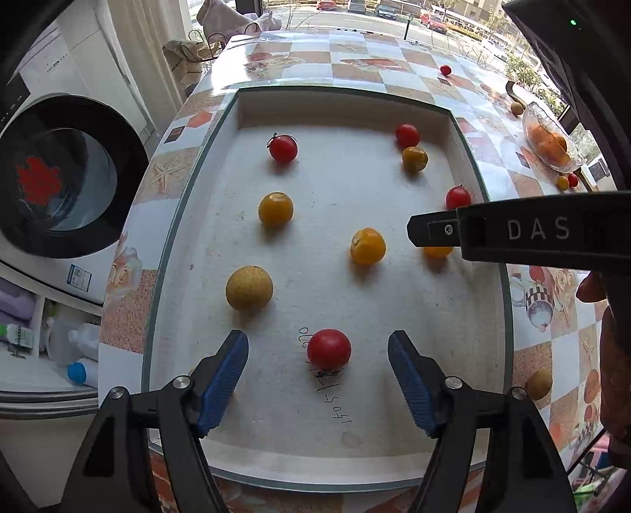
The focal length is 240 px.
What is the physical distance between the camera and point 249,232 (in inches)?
6.37

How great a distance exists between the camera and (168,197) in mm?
176

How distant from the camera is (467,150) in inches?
6.24

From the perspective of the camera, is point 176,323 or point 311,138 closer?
point 176,323

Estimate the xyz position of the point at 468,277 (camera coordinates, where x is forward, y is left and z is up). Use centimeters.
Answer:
(15.5, -11.1, -0.6)

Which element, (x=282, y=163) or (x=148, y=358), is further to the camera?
(x=282, y=163)

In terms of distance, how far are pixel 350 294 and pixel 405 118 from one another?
0.605 feet

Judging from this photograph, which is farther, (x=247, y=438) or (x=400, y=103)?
(x=400, y=103)

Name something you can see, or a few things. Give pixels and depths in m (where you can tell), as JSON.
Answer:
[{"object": "shallow white tray", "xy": [233, 130], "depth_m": 0.188}, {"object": "brown fruit", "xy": [538, 384]}, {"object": "red tomato", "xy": [329, 349], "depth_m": 0.118}]

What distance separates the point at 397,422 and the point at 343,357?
0.198 feet

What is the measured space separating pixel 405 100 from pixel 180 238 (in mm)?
226

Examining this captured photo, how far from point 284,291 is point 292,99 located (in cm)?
18.0

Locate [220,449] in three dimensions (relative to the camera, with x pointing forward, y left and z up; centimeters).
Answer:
(11.4, 6.2, -11.3)

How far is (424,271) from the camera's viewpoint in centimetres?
15.5

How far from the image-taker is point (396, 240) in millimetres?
162

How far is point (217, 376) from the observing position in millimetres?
78

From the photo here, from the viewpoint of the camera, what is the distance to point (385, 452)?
4.60 inches

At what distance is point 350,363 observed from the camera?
0.443 feet
